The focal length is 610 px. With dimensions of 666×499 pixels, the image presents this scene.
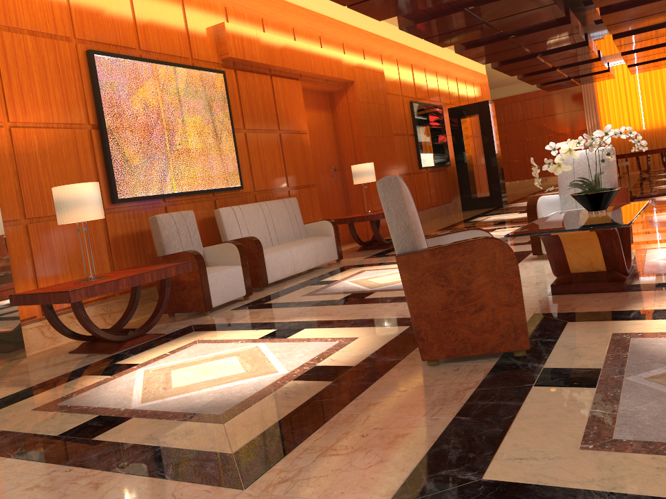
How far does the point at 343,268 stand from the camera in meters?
7.32

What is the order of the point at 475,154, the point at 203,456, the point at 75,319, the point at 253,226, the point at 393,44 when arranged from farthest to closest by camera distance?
the point at 475,154 → the point at 393,44 → the point at 253,226 → the point at 75,319 → the point at 203,456

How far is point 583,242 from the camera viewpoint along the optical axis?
4.04m

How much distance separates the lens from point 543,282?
184 inches

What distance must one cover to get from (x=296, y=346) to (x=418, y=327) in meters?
1.10

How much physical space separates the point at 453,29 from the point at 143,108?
19.3 ft

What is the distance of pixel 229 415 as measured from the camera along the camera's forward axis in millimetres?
2774

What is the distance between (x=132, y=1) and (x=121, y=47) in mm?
561

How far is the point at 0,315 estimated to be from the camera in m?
4.68

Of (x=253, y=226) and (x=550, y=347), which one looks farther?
(x=253, y=226)

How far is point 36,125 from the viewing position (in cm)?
514

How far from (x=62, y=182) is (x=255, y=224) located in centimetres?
235

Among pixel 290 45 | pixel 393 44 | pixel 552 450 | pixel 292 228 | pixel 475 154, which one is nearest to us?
pixel 552 450

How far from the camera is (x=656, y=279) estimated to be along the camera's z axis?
421 cm

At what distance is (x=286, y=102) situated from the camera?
8.56m

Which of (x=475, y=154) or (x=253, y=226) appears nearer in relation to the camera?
(x=253, y=226)

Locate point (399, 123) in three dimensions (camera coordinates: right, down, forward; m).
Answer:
(1.34, -2.55, 12.18)

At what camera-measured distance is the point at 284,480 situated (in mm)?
2063

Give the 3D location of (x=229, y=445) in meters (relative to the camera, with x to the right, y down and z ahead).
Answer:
(-0.41, 0.77, 2.43)

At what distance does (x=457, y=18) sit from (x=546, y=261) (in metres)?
5.17

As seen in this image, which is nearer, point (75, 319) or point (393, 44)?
point (75, 319)

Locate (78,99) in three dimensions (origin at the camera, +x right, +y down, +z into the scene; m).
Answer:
(-2.33, -1.38, 5.50)

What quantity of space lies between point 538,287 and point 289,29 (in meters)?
5.95
